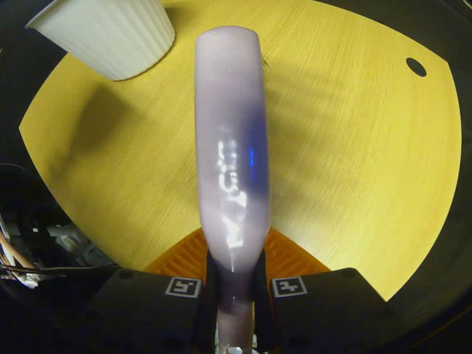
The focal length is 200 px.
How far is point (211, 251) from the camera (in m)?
0.094
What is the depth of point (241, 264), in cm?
8.9
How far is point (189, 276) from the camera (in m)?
0.076
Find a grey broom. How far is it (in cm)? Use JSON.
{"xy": [230, 145], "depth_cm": 9.0}
